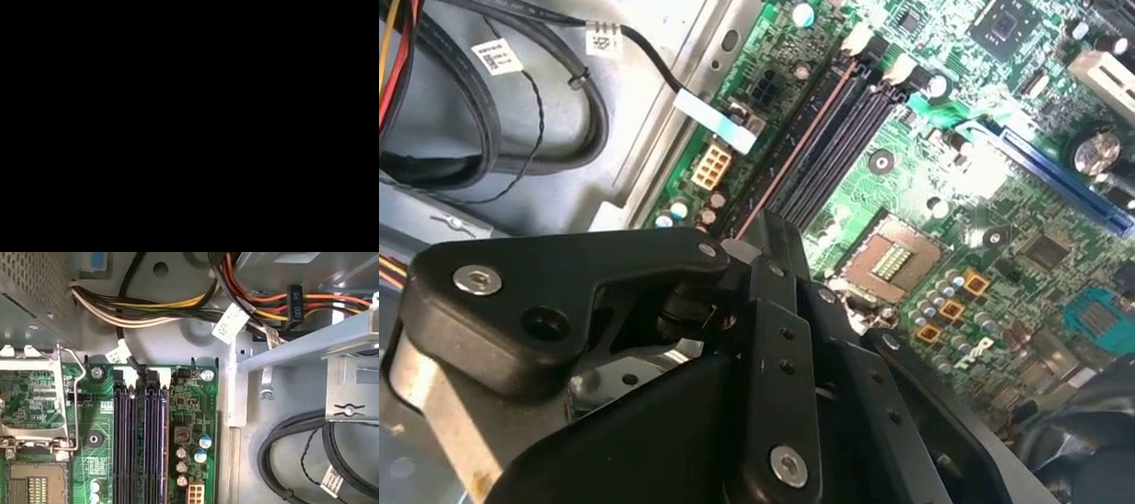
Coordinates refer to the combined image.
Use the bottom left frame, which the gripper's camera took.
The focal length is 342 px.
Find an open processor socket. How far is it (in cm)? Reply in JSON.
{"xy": [38, 485], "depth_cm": 22.8}
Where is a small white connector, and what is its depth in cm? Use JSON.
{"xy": [194, 496], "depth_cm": 21.8}
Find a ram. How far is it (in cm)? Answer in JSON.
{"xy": [163, 458], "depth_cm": 21.2}
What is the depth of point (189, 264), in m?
0.23
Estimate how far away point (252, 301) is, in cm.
19.4
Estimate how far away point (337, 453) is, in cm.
20.9
